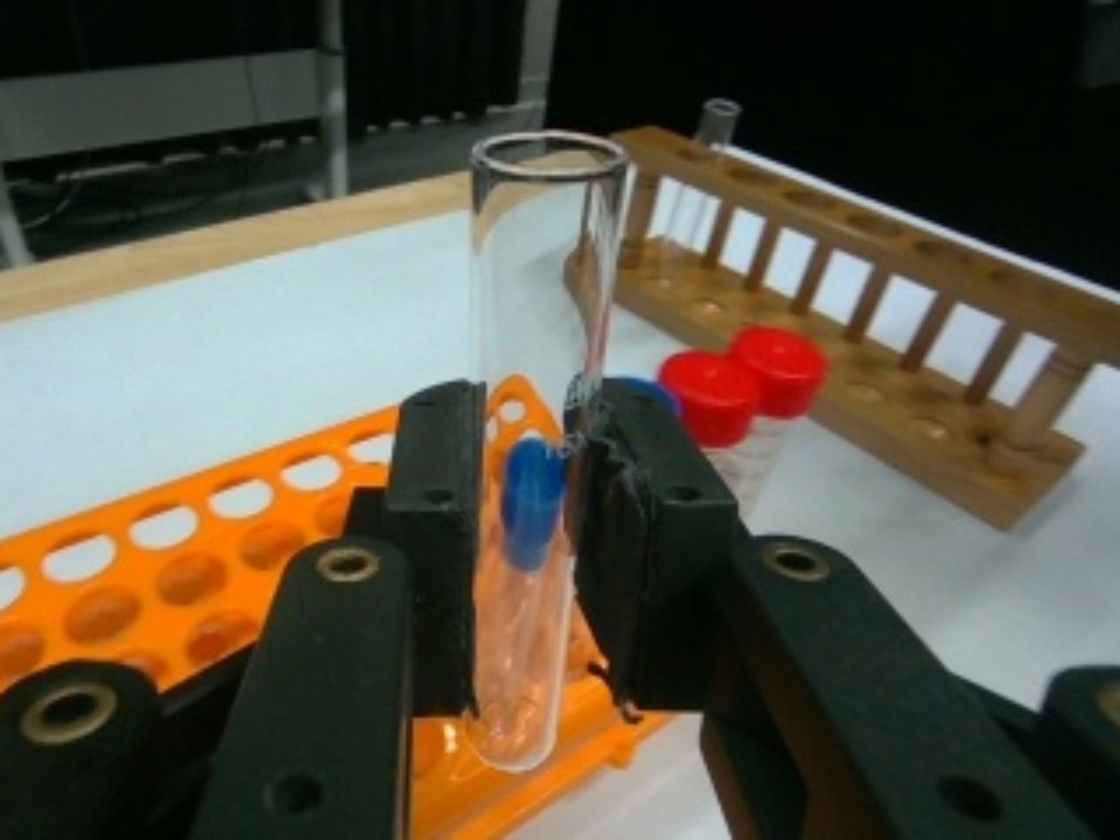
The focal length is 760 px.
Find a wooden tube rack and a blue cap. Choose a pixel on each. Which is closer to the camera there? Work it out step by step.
Wooden tube rack: at (981, 449), depth ≈ 31.6 cm
Blue cap: at (533, 463), depth ≈ 7.9 cm
Depths: 7.9 < 31.6
Closer: blue cap
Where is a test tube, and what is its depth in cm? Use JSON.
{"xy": [544, 173], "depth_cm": 6.2}
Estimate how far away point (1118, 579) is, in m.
0.284
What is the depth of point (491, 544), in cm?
8.6
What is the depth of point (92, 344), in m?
0.361
